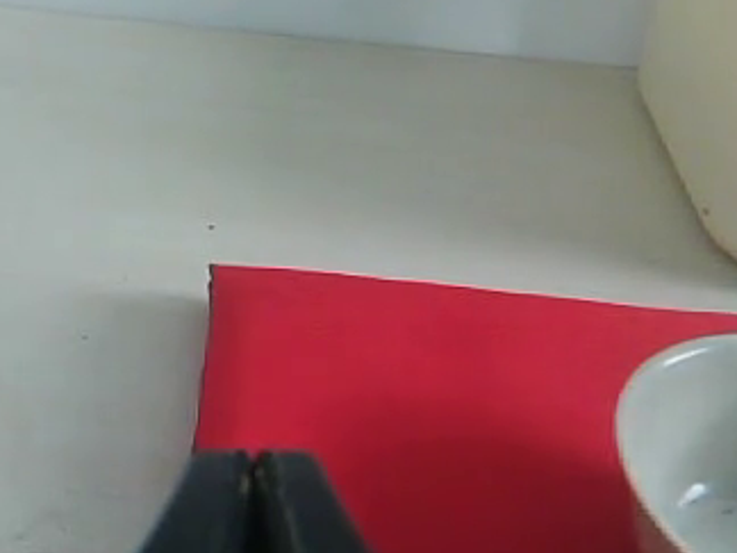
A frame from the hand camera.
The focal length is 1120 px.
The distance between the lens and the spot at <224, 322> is 41 cm.
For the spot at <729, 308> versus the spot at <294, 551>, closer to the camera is the spot at <294, 551>.
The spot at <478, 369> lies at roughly 41 cm from the camera.
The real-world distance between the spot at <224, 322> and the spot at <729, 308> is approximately 22 cm.
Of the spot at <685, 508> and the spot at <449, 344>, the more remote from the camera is the spot at <449, 344>.
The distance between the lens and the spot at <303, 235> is 50 cm.
